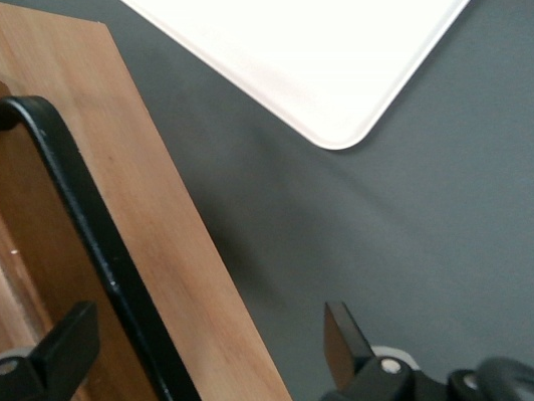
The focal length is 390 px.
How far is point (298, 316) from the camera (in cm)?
41.7
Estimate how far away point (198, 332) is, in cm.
21.0
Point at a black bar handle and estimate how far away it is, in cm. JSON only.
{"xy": [95, 235], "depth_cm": 14.9}
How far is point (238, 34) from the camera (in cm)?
37.7
